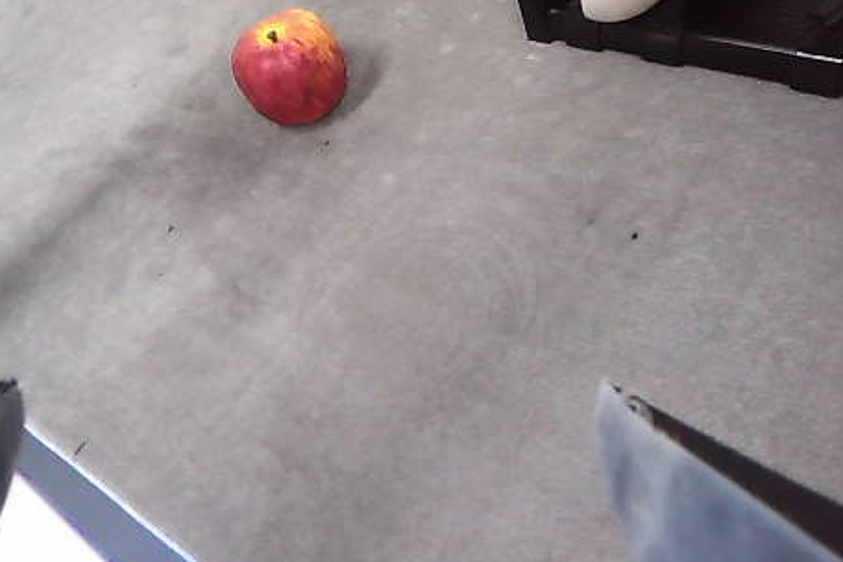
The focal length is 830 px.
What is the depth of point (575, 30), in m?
0.51
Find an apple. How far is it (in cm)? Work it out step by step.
Pixel: (287, 60)
Edge pixels: (266, 19), (316, 119)
Apparent size = sqrt((316 - 266)^2 + (119 - 19)^2) = 112 px
Real size: about 7.2 cm
Depth = focal length * real size / apparent size = 830 * 7.2 / 112 = 53.4 cm
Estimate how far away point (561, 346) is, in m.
0.41
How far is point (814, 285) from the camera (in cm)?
37.7
